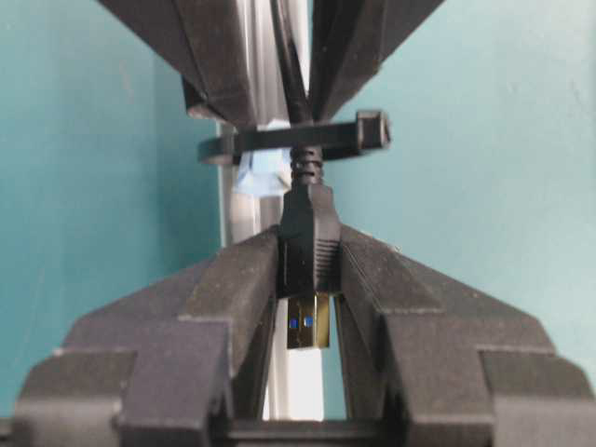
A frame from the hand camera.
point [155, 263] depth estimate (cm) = 13.4
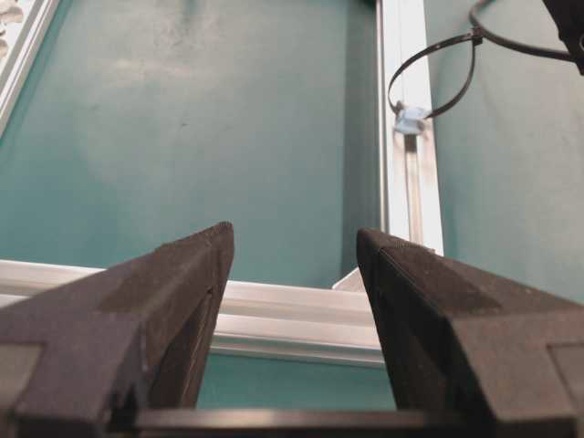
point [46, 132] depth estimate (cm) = 37.3
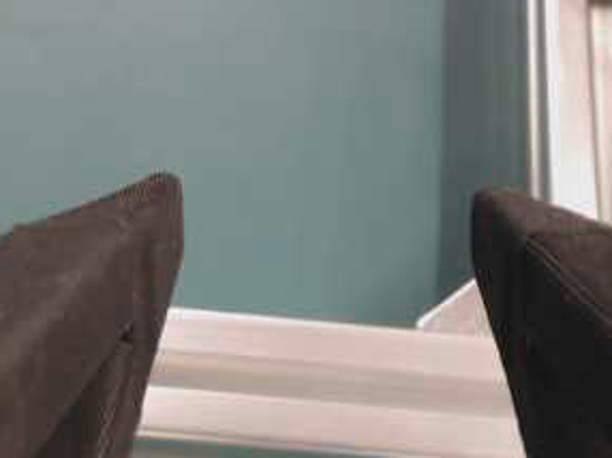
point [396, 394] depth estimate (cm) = 29.9
